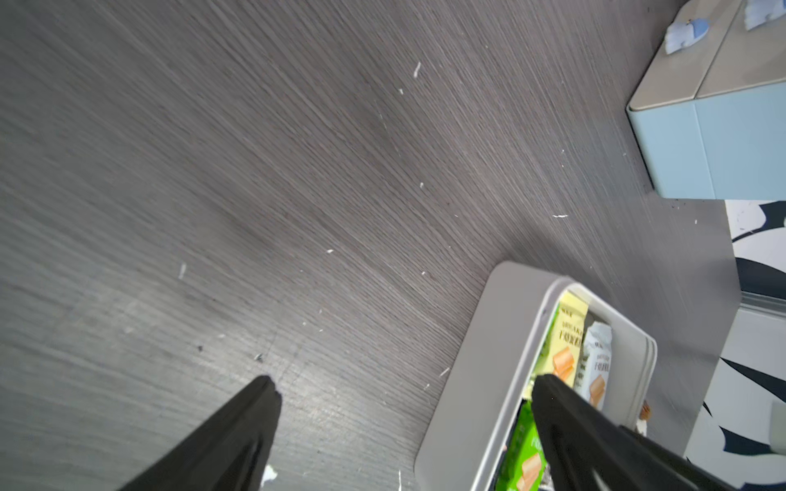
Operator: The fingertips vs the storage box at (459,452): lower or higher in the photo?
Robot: Higher.
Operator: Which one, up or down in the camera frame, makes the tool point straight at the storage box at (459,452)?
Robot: Down.
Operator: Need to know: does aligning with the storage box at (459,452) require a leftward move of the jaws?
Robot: No.
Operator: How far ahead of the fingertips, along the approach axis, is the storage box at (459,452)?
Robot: 4.0 cm.
